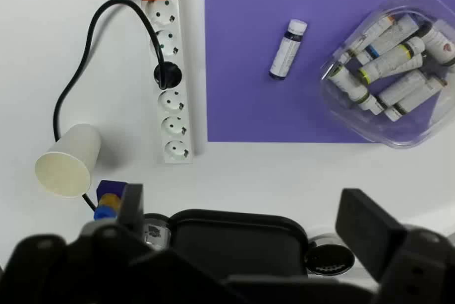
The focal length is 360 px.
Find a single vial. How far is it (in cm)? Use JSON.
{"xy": [286, 52], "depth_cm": 48.5}
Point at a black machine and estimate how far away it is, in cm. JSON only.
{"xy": [237, 241], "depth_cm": 66.5}
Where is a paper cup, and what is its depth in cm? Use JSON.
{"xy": [69, 161], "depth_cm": 54.2}
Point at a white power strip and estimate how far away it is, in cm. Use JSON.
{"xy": [173, 111], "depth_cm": 54.8}
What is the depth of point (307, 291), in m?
0.093
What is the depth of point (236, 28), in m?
0.499
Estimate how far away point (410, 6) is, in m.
0.409
